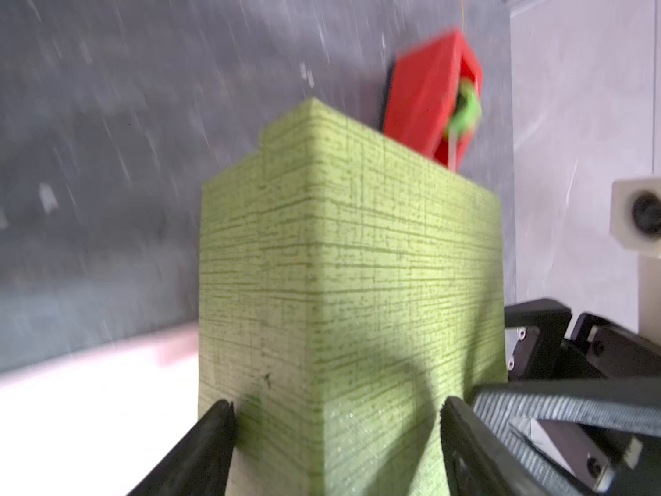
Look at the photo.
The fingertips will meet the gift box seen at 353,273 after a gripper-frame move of 0 centimeters right, 5 centimeters up and 0 centimeters back.
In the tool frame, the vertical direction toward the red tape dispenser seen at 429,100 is up.
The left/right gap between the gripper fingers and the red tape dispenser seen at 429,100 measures 7 centimeters right.
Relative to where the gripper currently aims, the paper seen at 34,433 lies 13 centimeters left and 3 centimeters down.
